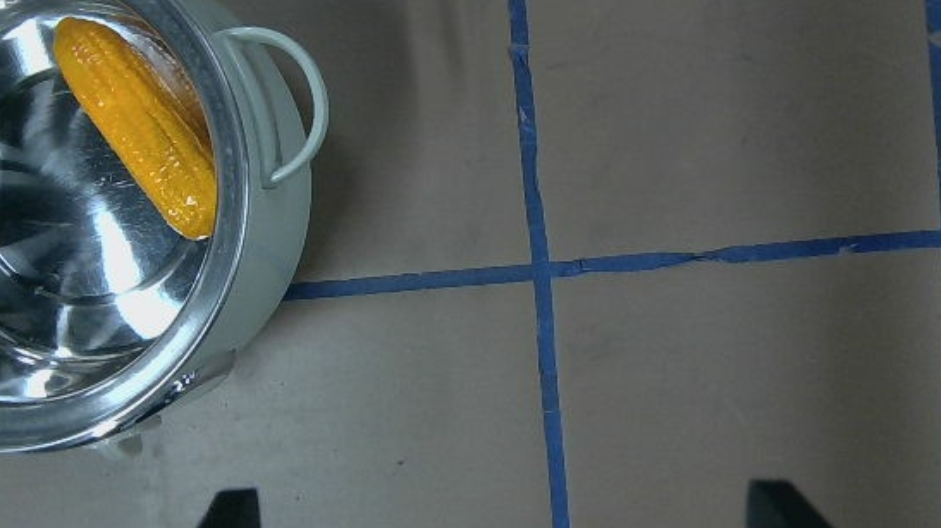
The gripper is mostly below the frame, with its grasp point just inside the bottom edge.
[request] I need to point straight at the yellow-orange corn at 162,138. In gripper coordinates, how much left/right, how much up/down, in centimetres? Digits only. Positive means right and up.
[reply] -15.4, 7.4
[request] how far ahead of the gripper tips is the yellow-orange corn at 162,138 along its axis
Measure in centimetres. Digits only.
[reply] 25.3
